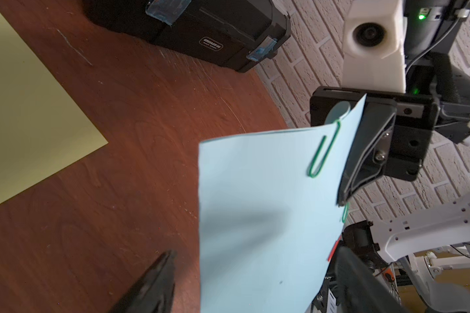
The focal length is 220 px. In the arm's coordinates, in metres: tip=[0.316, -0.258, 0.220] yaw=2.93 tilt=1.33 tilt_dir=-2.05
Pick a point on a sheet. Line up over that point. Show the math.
Sheet: at (19, 130)
Where the gripper would land: (86, 305)
Gap right in the picture ≈ -0.118 m
Gap up in the picture ≈ 0.121 m
Picture right, in the arm's axes = (cos(yaw), sin(yaw)) = (cos(2.93), sin(2.93)) = (-0.978, 0.210)
Picture up, in the arm's axes = (-sin(yaw), cos(yaw)) = (-0.210, -0.978)
Move = gap right × picture right + gap up × picture up = -0.118 × (-0.978, 0.210) + 0.121 × (-0.210, -0.978) = (0.090, -0.143) m
Target = tip + move = (0.316, -0.258) + (0.090, -0.143) = (0.406, -0.401) m
Length of the move = √(0.090² + (-0.143)²) = 0.169 m
Lined up to begin with (within 0.02 m)? 0.169 ≥ 0.02, so no
